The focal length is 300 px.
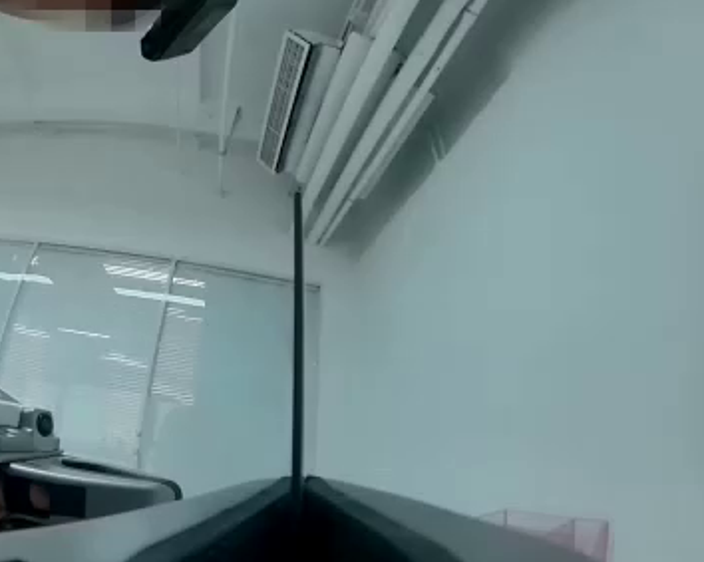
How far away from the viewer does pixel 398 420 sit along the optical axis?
143.4cm

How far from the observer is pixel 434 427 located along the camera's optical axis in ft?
3.90

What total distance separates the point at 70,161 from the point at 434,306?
3.01 metres

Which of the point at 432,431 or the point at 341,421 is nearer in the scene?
the point at 432,431

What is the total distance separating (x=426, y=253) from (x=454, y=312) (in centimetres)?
42.2

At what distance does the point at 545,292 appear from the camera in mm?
925

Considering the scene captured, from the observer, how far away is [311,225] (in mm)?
2289

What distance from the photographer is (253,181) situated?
8.122 feet

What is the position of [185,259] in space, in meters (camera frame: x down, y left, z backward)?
(-0.183, 1.136, -1.899)

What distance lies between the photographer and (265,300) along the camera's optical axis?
2029 millimetres

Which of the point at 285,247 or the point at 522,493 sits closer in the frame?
the point at 522,493

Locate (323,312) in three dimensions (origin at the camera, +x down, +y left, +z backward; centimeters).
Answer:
(22.5, 20.4, -214.3)

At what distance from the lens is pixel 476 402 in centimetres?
104.9

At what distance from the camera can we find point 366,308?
2114mm

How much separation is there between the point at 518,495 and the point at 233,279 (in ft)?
6.46

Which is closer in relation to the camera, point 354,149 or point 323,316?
point 354,149

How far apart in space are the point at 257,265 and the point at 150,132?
167.9cm
